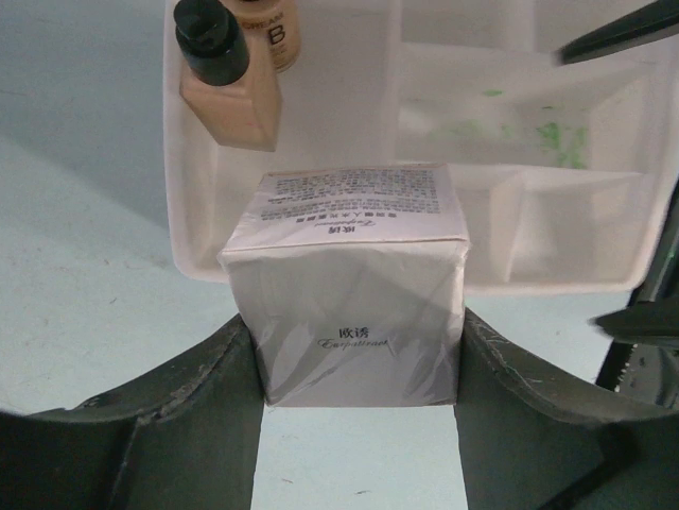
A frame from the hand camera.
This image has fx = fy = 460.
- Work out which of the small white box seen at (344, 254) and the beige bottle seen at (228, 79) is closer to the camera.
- The small white box is closer to the camera.
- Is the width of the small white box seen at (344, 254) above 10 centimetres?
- No.
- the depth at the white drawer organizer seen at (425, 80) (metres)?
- The camera is 0.233 metres from the white drawer organizer seen at (425, 80).
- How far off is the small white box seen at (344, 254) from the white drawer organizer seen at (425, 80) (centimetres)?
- I'd say 16.2 centimetres.
